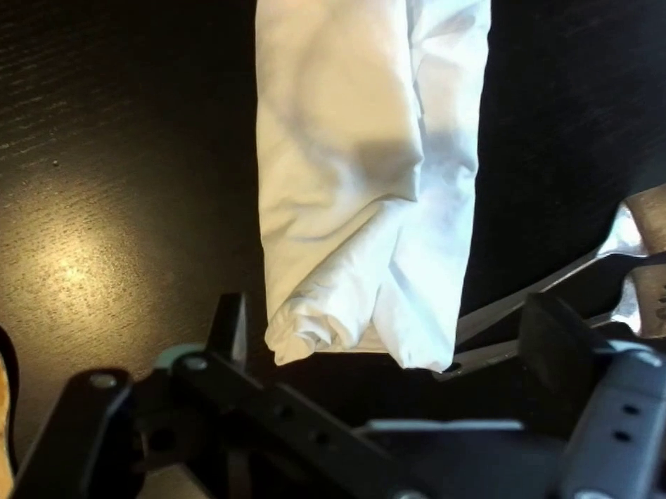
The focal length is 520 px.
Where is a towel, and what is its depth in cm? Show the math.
Location: (371, 57)
Edge pixels: (259, 182), (474, 182)
Size in pixels = 474 - 259 = 215 px
Actual size ≈ 15.6 cm
Distance = focal length * actual size / size in pixels = 520 * 15.6 / 215 = 37.7 cm
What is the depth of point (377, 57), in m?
0.361
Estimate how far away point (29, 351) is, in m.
0.393
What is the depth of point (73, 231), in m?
0.380
